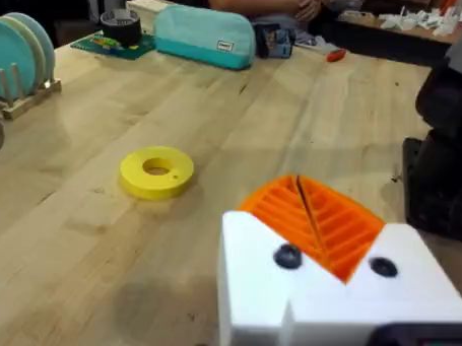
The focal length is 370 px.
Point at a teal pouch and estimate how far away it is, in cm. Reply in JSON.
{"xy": [206, 36], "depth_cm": 76.4}
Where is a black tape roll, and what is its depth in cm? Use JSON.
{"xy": [121, 20], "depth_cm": 81.2}
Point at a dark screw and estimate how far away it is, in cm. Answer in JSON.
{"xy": [287, 259], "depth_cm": 10.9}
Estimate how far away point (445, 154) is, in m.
0.412
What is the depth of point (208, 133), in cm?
55.1
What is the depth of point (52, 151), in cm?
49.3
